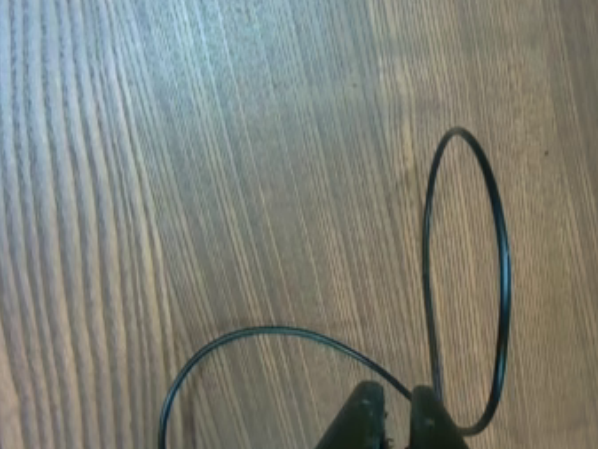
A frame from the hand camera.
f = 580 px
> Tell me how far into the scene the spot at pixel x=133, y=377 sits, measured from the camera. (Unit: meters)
0.293 meters
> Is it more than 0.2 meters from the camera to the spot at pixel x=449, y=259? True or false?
true
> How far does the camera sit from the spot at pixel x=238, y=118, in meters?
0.287 meters
